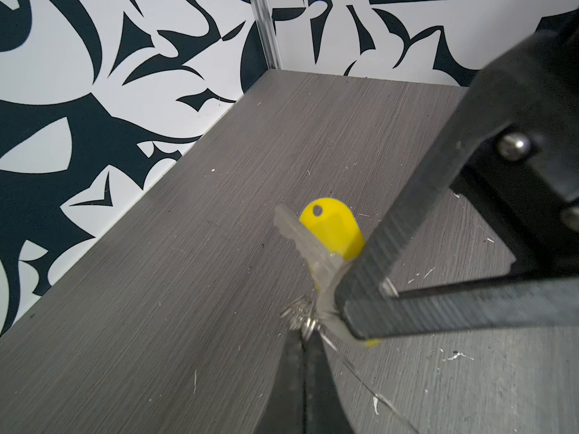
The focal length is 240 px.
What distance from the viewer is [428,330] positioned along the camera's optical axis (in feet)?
0.21

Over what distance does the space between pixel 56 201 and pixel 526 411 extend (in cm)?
70.5

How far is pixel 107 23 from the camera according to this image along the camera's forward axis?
42.8 centimetres

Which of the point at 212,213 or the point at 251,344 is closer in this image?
the point at 251,344

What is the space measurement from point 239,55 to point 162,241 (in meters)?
0.53

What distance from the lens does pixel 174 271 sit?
408mm

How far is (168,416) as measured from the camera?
30.0 cm

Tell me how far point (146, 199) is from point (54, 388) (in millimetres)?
305

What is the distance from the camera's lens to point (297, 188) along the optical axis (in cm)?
44.7

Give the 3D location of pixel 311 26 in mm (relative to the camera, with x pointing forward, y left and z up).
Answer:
(645, -61, 491)

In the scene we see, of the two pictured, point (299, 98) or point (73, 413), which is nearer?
point (73, 413)

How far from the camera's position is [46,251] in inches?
17.98

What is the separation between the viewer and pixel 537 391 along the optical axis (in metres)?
0.23

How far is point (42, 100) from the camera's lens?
39.6cm

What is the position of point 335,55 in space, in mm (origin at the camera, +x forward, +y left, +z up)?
(668, -133, 431)

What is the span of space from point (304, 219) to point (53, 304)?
534 mm

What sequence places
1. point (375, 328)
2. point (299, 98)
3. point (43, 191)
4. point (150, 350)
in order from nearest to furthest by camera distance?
point (375, 328)
point (150, 350)
point (43, 191)
point (299, 98)
